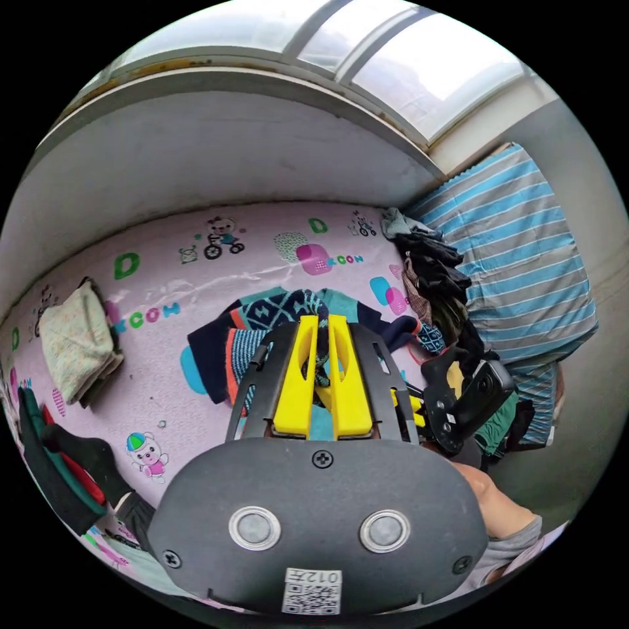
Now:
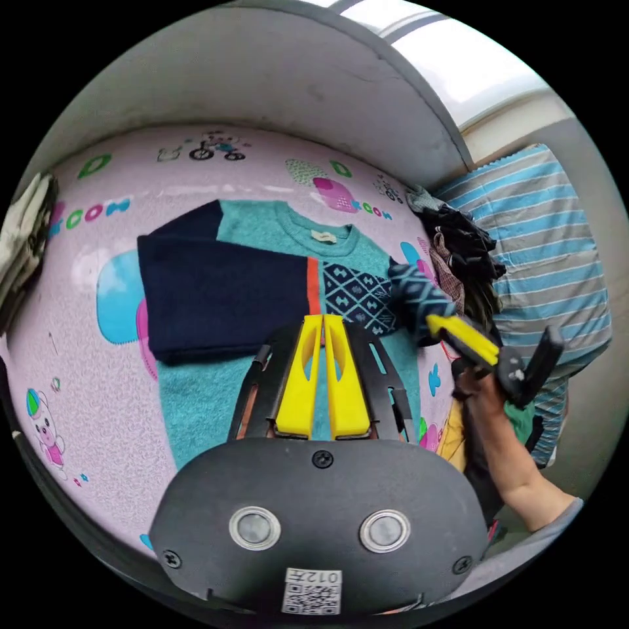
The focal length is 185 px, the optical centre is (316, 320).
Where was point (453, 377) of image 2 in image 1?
[423, 378]
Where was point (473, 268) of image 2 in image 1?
[435, 290]
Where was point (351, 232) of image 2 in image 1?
[326, 293]
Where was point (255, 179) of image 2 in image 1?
[256, 268]
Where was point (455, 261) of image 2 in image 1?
[420, 284]
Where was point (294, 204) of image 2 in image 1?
[285, 283]
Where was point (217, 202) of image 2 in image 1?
[238, 300]
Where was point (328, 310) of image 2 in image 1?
hidden
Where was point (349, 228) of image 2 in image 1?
[325, 290]
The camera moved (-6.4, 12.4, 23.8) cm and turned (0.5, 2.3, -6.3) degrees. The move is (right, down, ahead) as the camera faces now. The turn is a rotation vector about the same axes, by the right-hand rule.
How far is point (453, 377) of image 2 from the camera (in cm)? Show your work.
In image 1: (423, 378)
Lens distortion: too large to triangulate
Estimated depth ≈ 56.5 cm
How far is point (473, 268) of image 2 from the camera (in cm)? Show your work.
In image 1: (435, 290)
Lens distortion: too large to triangulate
Estimated depth ≈ 54.7 cm
